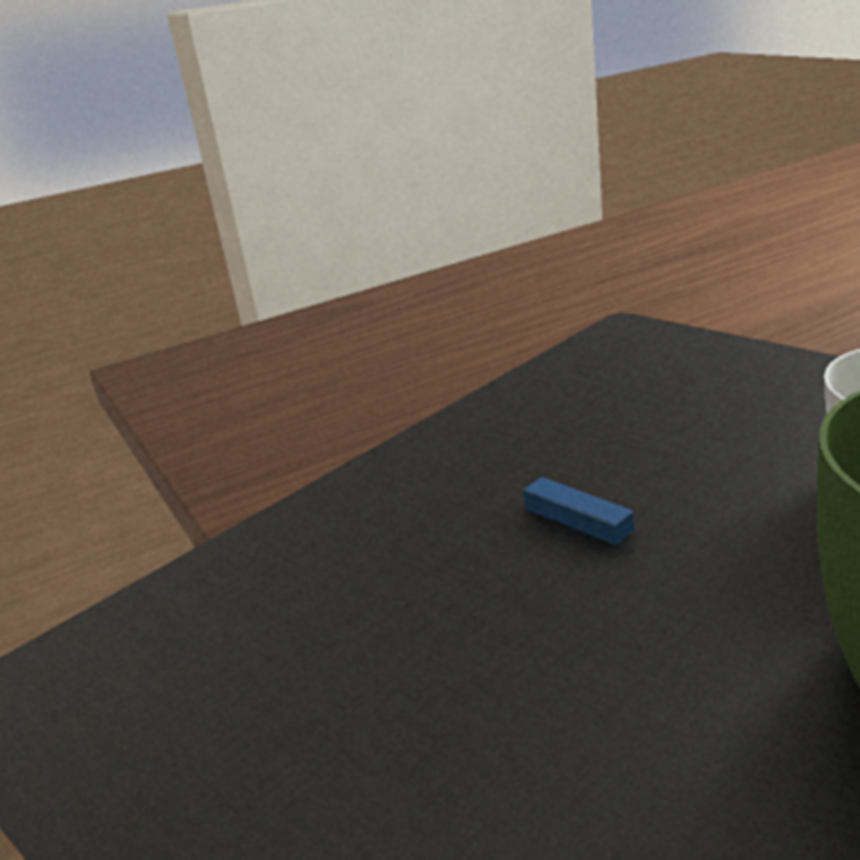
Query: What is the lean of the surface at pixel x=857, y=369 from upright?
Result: roughly 6 deg
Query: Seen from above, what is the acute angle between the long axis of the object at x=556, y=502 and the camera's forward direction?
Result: roughly 40 deg
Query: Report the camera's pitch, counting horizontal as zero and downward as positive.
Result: roughly 27 deg
